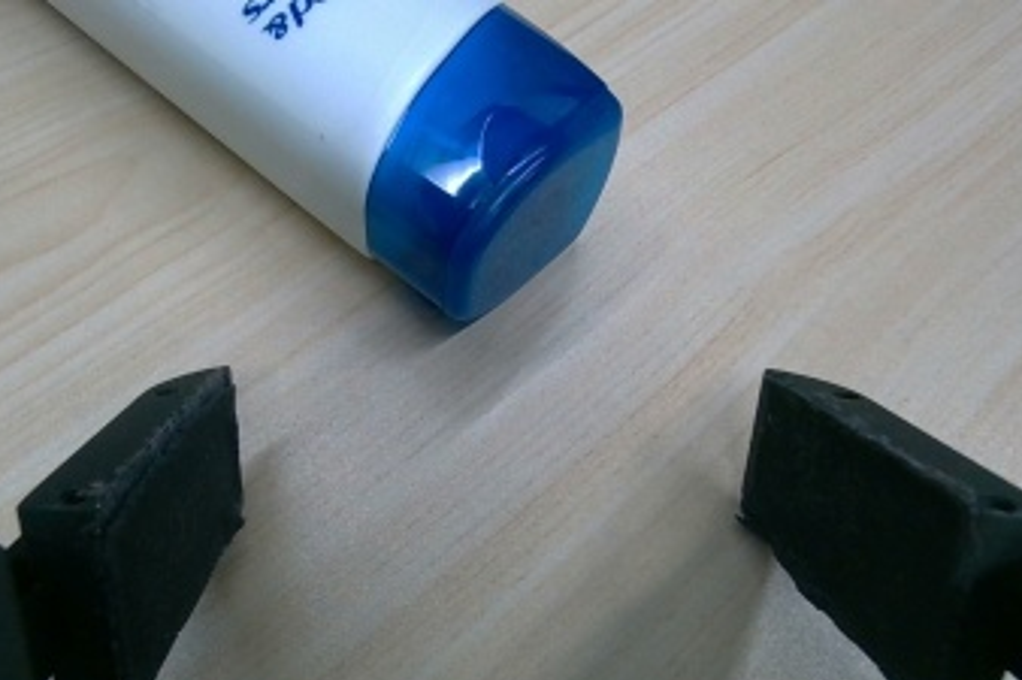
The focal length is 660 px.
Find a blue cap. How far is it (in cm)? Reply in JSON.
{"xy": [494, 161], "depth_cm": 9.6}
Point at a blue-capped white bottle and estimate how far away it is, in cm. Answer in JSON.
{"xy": [409, 110], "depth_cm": 9.8}
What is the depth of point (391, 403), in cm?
11.3
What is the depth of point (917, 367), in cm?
11.7
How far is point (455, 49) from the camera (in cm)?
10.0
